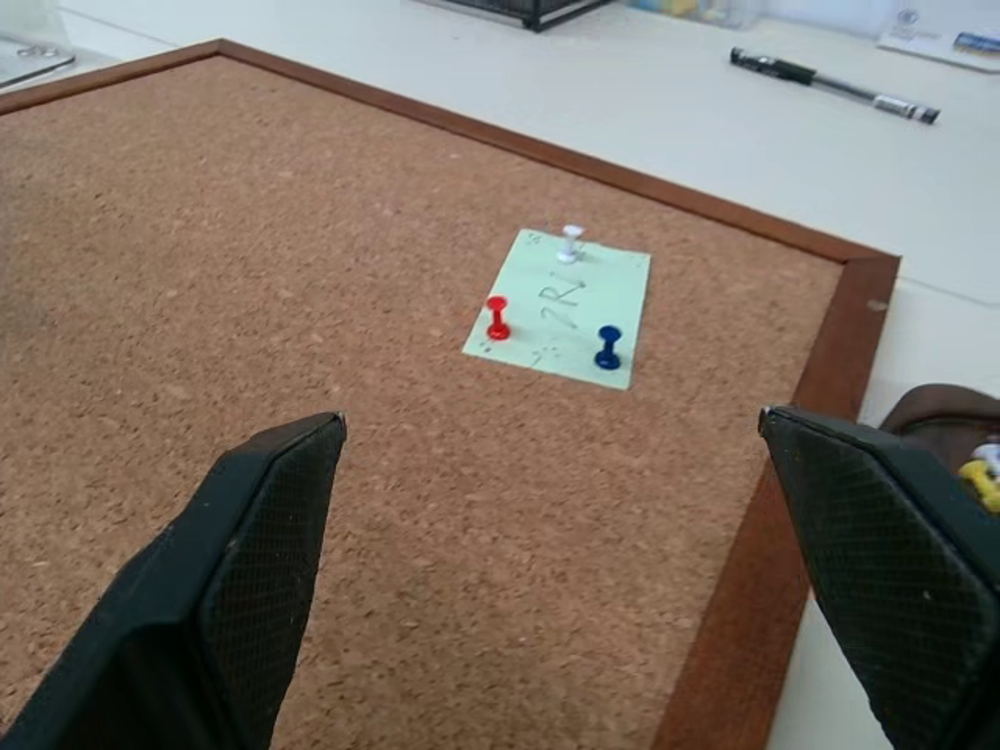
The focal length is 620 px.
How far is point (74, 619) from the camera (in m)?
0.120
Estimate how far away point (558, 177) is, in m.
0.273
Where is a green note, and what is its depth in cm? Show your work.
Pixel: (557, 308)
Opposite edges: (490, 290), (640, 324)
Span in pixels = sqrt((640 - 490)^2 + (324 - 290)^2) = 154 px
Physical span: about 5.0 cm
Distance from the camera = focal length * physical span / span in pixels = 620 * 5.0 / 154 = 20.1 cm
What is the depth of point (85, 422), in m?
0.156
